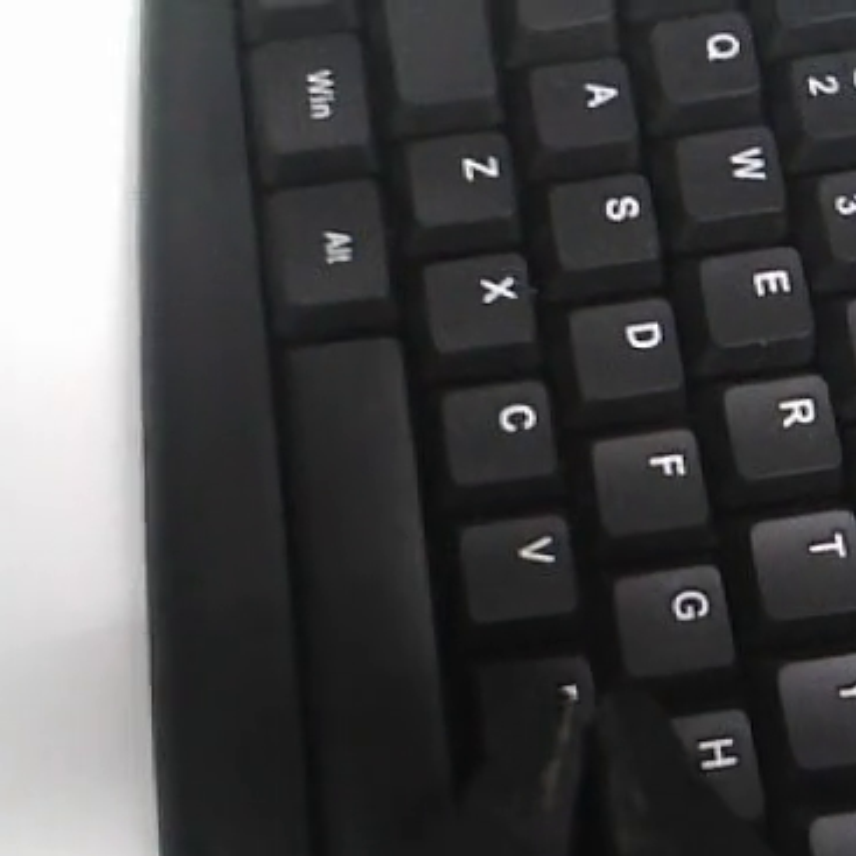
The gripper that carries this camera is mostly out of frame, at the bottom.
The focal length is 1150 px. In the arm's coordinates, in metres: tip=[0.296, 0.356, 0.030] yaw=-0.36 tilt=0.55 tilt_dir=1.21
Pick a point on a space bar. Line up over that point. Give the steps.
Space bar: at (362, 537)
Going straight down, the gripper lands at: (582, 820)
Offset right in the image ≈ -0.029 m
Offset up in the image ≈ 0.035 m
Image right, in the arm's axes = (cos(yaw), sin(yaw)) = (cos(-0.36), sin(-0.36)) = (0.936, -0.352)
Image up, in the arm's axes = (-sin(yaw), cos(yaw)) = (0.352, 0.936)
Move = offset right × image right + offset up × image up = -0.029 × (0.936, -0.352) + 0.035 × (0.352, 0.936) = (-0.015, 0.043) m
Goal = tip + move = (0.296, 0.356) + (-0.015, 0.043) = (0.281, 0.399) m
Distance to move = √((-0.015)² + 0.043²) = 0.046 m
Lined up before the move (within 0.02 m)? 0.046 ≥ 0.02, so no
